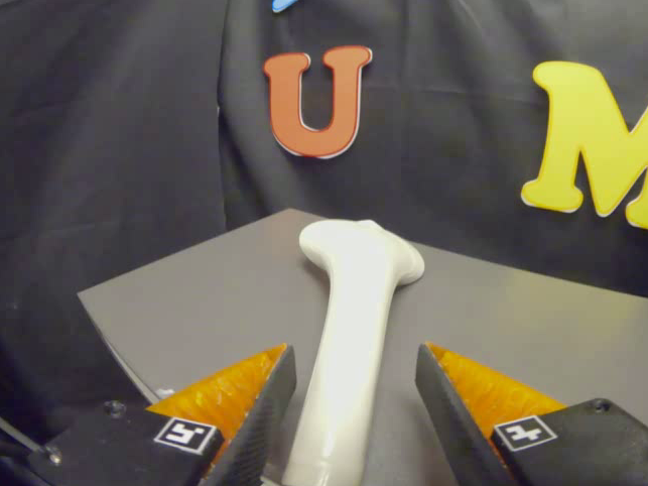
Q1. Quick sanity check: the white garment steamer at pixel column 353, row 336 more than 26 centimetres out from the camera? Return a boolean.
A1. False

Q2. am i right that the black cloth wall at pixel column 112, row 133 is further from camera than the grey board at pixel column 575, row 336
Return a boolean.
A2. True

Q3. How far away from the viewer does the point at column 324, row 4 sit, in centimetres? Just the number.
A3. 50.5

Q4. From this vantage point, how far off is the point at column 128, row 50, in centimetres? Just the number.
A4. 51.8

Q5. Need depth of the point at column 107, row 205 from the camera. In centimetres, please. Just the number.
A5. 63.9

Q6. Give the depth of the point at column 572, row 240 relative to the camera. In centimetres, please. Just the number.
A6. 46.7

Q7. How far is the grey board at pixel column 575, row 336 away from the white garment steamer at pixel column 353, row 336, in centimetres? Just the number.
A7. 18.0

